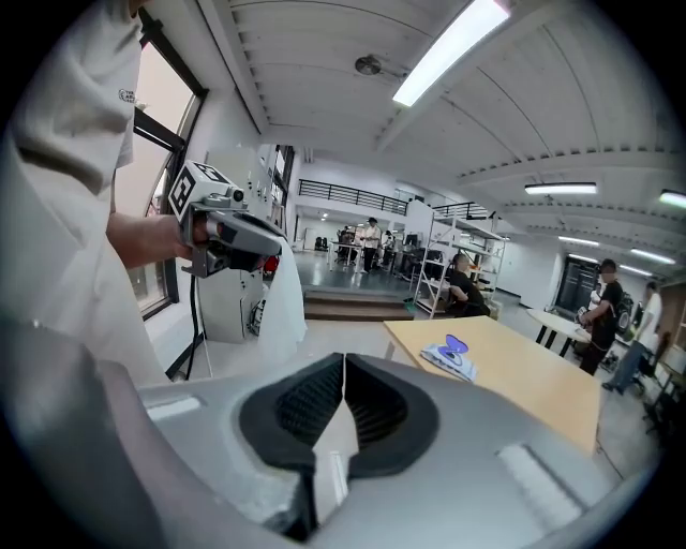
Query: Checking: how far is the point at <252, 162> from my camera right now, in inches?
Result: 48.2 inches from the camera.
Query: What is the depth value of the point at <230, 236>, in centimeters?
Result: The camera is 17.5 centimeters from the point at <230, 236>.
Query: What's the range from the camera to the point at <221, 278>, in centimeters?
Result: The depth is 133.6 centimeters.
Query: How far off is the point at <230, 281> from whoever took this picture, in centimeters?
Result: It's 136.6 centimeters away.
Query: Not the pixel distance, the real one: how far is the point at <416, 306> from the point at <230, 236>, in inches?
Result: It comes to 144.6 inches.
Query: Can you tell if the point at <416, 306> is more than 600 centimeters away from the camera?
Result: nope
